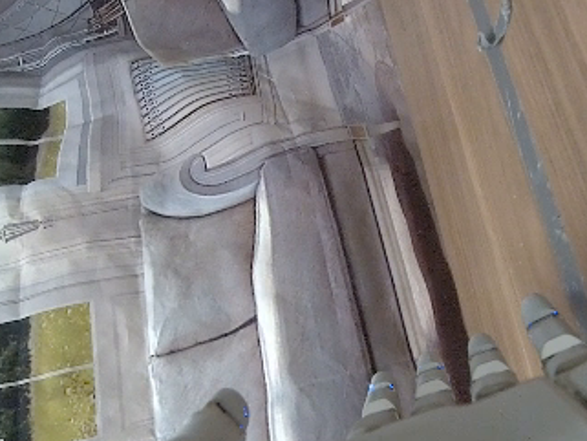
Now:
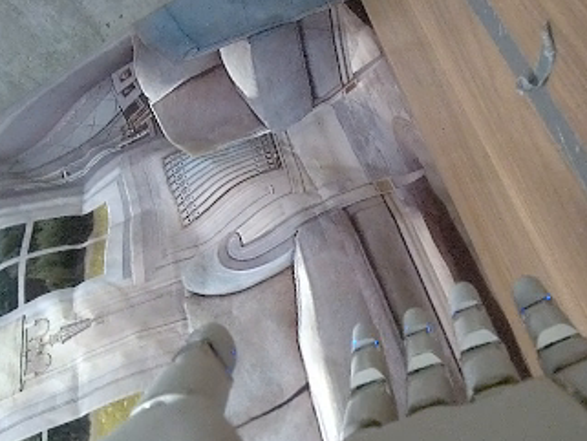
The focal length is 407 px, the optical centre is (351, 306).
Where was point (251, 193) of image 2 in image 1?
[221, 115]
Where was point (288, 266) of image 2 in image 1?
[250, 198]
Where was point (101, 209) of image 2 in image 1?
[59, 106]
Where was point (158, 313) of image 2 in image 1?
[111, 226]
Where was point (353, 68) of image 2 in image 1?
[343, 0]
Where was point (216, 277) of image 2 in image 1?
[176, 198]
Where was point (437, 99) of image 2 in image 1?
[416, 48]
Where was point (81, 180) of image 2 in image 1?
[39, 71]
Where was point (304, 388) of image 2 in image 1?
[252, 321]
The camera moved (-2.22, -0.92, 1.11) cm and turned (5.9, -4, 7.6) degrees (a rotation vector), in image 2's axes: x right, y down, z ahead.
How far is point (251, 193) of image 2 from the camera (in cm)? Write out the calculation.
In image 1: (221, 115)
Lens distortion: small, but non-square pixels can throw off triangulation
Depth ≈ 59.3 cm
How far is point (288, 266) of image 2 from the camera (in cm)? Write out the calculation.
In image 1: (250, 198)
Lens distortion: small, but non-square pixels can throw off triangulation
Depth ≈ 54.0 cm
